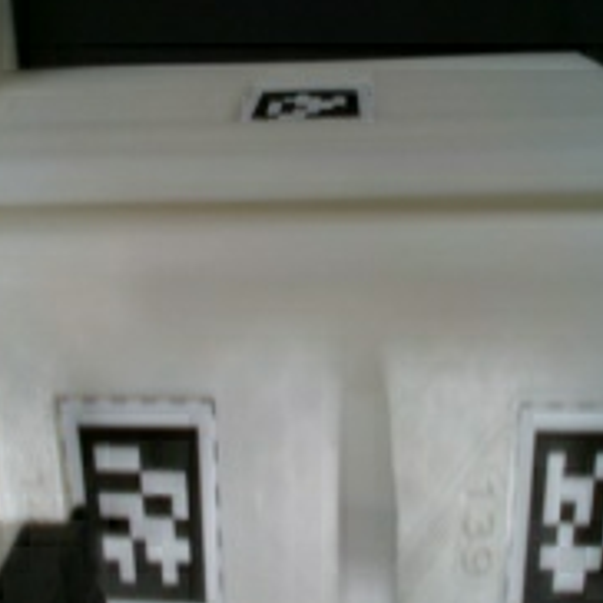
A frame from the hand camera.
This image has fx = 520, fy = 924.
Point column 213, row 548 and point column 276, row 67: which of them is farther from the lens?
Answer:
Point column 276, row 67
Can you tell how far point column 422, row 84 is from the camera? Use metres.
Answer:
0.091 m
what is distance of point column 289, row 601 to the camera
Use metres.
Answer:
0.092 m
Tell me if point column 180, row 349 is nearer to the camera than 0.2 m.
Answer:
Yes
What's the distance to point column 107, row 210 from the camera position? Use metres.
Answer:
0.081 m
How far apart are point column 200, row 601 and point column 422, row 84 in real space, point to point? Use metres.
Answer:
0.065 m
Report the point-to-point distance between point column 180, row 349 and point column 289, row 601. Use metres.
Answer:
0.031 m
